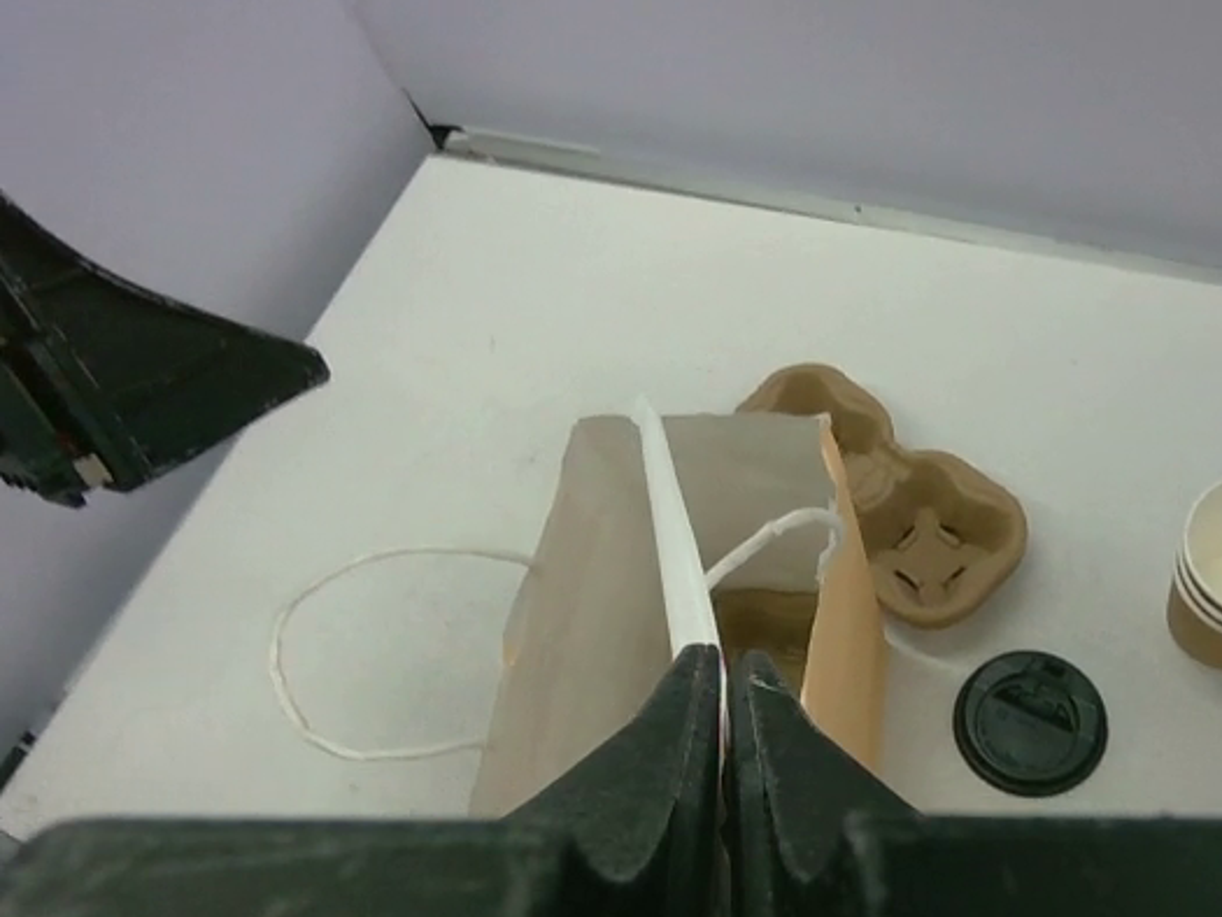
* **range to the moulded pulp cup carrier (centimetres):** 59.8
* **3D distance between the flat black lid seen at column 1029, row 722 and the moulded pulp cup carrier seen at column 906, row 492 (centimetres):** 16.3
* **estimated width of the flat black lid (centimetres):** 8.9
